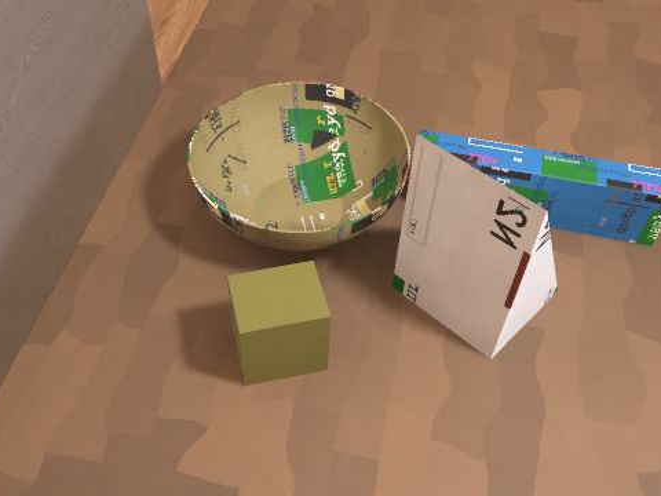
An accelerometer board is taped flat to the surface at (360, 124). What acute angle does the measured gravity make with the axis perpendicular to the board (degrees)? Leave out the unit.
63
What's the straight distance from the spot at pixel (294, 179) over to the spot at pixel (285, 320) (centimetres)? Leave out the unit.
16
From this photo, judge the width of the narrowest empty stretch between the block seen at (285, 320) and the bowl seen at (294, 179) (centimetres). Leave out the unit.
2
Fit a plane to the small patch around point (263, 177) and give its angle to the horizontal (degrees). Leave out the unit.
36
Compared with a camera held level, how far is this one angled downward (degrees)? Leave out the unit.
49
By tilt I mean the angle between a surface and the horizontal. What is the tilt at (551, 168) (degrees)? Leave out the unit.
2
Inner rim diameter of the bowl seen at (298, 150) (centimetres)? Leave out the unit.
13
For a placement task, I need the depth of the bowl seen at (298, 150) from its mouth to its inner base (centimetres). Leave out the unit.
5
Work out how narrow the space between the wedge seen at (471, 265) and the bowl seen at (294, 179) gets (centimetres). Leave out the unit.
2
